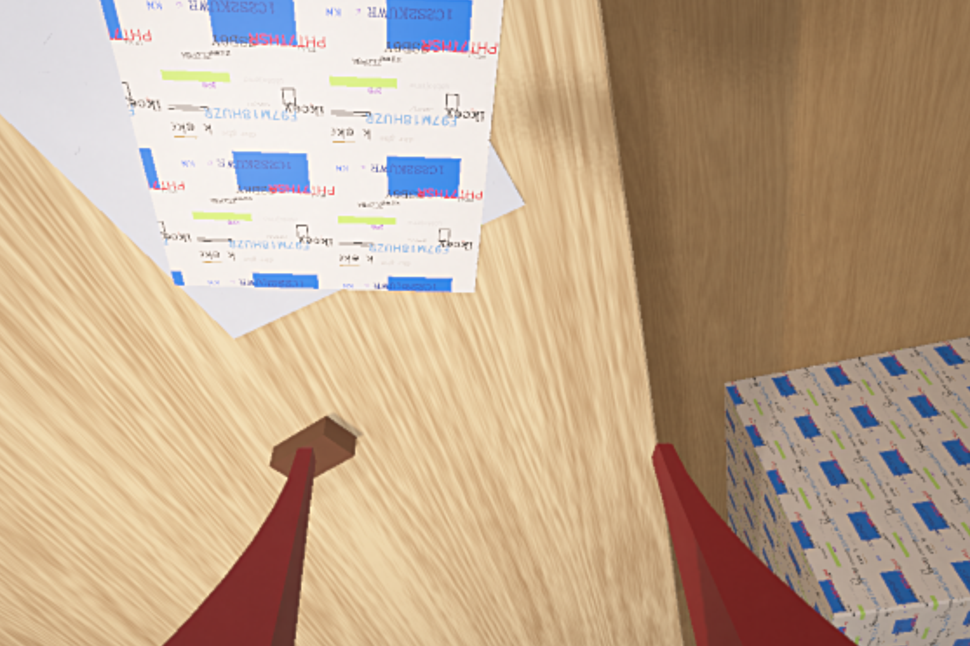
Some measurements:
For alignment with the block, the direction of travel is left.
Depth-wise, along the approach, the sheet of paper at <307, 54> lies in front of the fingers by 0.277 metres.
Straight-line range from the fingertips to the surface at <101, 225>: 0.383 metres.
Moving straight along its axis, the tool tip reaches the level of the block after 0.249 metres.
